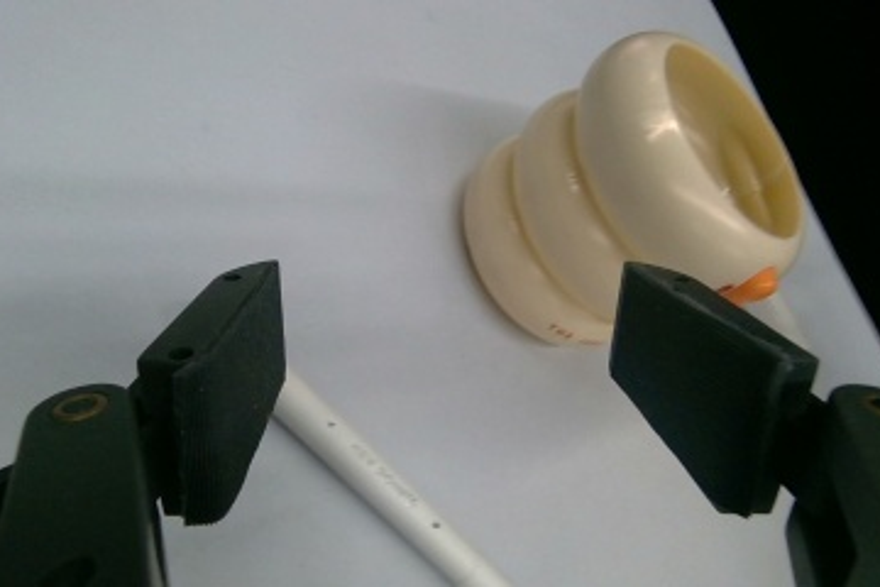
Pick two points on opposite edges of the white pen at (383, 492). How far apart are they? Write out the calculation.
True span: about 1.2 cm
Endpoints: (371, 505), (400, 476)
Apparent span = sqrt((400 - 371)^2 + (505 - 476)^2) = 41 px
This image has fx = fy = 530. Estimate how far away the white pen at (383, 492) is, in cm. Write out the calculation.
Distance = focal length * true span / apparent span = 530 * 1.2 / 41 = 15.5 cm
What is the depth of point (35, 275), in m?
0.14
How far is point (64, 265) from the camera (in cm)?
14.6
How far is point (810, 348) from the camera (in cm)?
39.1
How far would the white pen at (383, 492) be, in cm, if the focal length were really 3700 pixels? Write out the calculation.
Distance = focal length * true span / apparent span = 3700 * 1.2 / 41 = 108.3 cm
